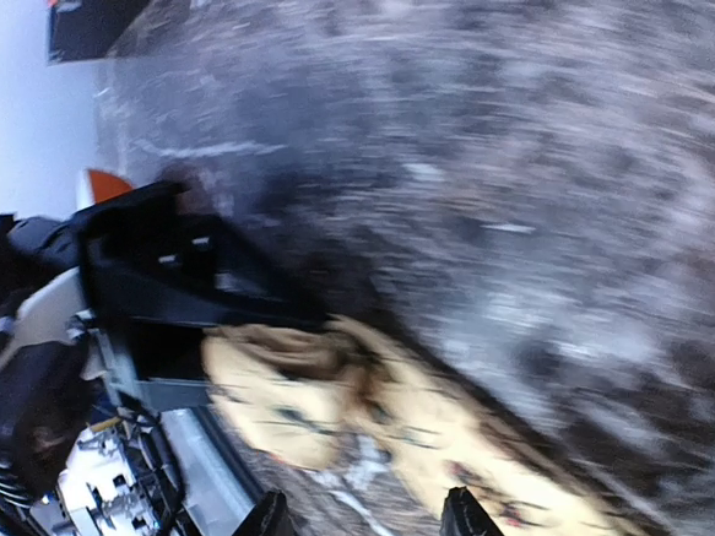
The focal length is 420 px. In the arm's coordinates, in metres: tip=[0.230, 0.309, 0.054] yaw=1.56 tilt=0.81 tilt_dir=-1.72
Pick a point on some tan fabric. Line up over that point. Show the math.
Tan fabric: at (293, 389)
Going straight down, the gripper lands at: (461, 437)
Gap right in the picture ≈ -0.042 m
Gap up in the picture ≈ 0.011 m
Picture right, in the arm's axes = (cos(yaw), sin(yaw)) = (cos(1.56), sin(1.56)) = (0.011, 1.000)
Picture up, in the arm's axes = (-sin(yaw), cos(yaw)) = (-1.000, 0.011)
Move = gap right * picture right + gap up * picture up = -0.042 * (0.011, 1.000) + 0.011 * (-1.000, 0.011) = (-0.011, -0.042) m
Target = tip + move = (0.230, 0.309) + (-0.011, -0.042) = (0.219, 0.267) m
Length of the move = sqrt((-0.011)^2 + (-0.042)^2) = 0.043 m
Lined up to begin with (within 0.02 m)? 0.043 >= 0.02, so no
